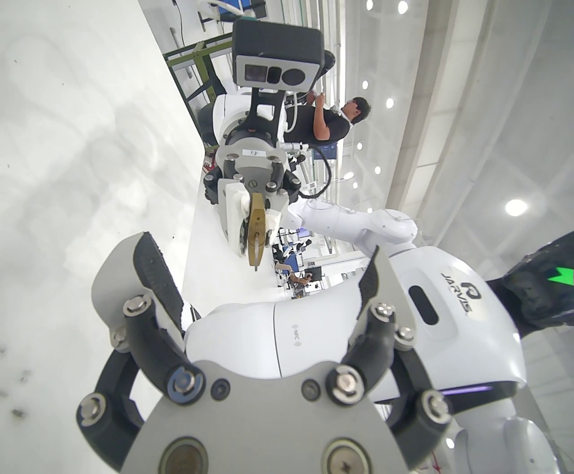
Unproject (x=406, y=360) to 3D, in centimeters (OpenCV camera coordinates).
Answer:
(4.6, 4.1, 7.0)

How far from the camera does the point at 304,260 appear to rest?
5792 mm

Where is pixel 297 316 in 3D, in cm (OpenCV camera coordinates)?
(5.1, 15.3, 42.8)

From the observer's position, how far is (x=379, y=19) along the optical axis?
3.64 meters

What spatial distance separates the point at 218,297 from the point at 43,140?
6.983 feet

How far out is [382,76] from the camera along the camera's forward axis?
4.13 metres

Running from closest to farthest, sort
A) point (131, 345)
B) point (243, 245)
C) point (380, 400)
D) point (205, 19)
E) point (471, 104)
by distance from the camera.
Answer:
point (131, 345) < point (243, 245) < point (380, 400) < point (471, 104) < point (205, 19)

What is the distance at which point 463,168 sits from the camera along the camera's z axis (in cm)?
341.1

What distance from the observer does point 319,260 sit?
5689mm

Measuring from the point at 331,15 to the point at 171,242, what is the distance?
5.88 meters

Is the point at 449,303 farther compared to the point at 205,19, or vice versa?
the point at 205,19

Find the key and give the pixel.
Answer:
(255, 265)

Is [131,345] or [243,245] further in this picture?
[243,245]

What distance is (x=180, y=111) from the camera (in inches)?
19.85

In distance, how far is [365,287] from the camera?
109 mm

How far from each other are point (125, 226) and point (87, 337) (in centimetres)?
13.8

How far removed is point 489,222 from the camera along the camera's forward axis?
121.65 inches

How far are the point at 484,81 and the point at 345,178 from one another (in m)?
3.42
